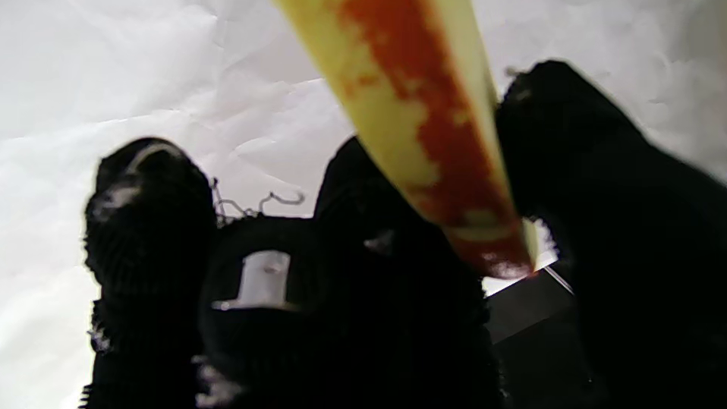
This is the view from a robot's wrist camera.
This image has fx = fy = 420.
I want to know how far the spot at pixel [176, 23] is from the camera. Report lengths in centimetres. 60 cm
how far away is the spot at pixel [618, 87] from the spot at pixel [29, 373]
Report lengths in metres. 1.10 m
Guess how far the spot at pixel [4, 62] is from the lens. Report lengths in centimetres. 49 cm
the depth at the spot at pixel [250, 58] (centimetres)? 65 cm
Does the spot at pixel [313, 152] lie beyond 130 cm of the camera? No
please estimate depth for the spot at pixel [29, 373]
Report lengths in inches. 26 in
